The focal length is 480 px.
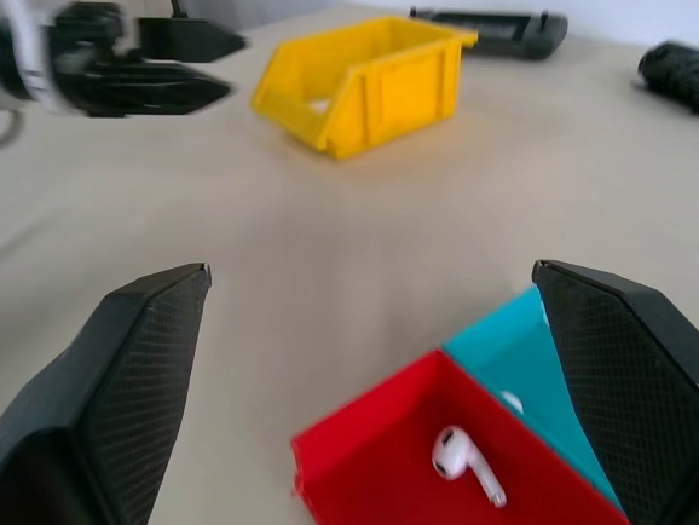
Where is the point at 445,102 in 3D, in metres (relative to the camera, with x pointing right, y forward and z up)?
(0.091, 0.447, 0.152)

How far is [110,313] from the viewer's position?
2.81 inches

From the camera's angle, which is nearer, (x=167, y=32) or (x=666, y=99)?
(x=167, y=32)

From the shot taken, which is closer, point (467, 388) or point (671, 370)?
point (671, 370)

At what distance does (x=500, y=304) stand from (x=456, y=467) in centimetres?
10.2

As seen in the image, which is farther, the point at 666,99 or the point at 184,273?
the point at 666,99

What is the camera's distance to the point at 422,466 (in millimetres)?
192

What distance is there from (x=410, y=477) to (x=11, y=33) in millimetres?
294

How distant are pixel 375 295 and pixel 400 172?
0.492 ft

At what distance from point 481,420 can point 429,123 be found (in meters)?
0.33

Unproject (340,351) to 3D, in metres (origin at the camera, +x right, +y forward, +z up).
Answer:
(-0.004, 0.243, -0.045)

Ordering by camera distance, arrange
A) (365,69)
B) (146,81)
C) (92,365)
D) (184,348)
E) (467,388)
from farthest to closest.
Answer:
(365,69) > (146,81) > (467,388) > (184,348) > (92,365)

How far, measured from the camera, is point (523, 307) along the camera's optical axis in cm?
22.5

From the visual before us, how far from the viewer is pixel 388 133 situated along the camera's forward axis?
1.394 ft

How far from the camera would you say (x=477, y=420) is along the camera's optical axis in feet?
0.64

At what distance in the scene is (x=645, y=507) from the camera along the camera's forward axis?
67 mm

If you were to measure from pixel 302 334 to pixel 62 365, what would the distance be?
0.20 meters

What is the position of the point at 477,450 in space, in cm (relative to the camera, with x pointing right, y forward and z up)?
(5.1, 19.0, -7.5)

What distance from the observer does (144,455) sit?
6.9cm

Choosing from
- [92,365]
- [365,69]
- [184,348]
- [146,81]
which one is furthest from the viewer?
[365,69]

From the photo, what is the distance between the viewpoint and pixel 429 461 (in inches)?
7.63

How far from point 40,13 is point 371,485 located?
0.27 metres

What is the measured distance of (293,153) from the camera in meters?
0.43
